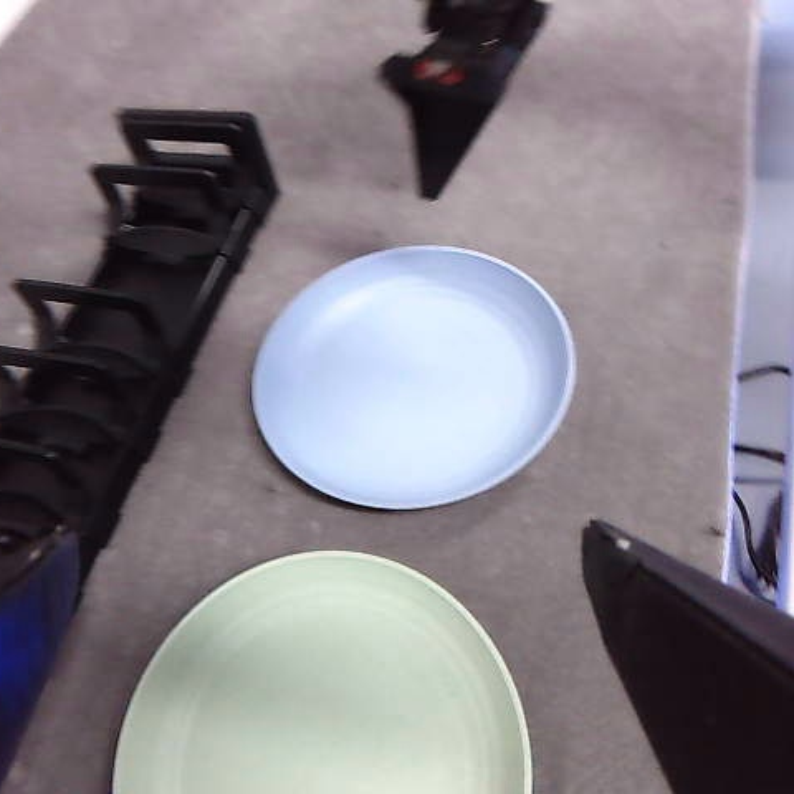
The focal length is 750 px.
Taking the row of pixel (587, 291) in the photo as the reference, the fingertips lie below it.
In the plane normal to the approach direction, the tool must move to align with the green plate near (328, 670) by 0.2 cm left and 20.2 cm down.
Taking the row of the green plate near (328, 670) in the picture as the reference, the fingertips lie above it.
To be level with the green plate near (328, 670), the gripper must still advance 20.7 cm.
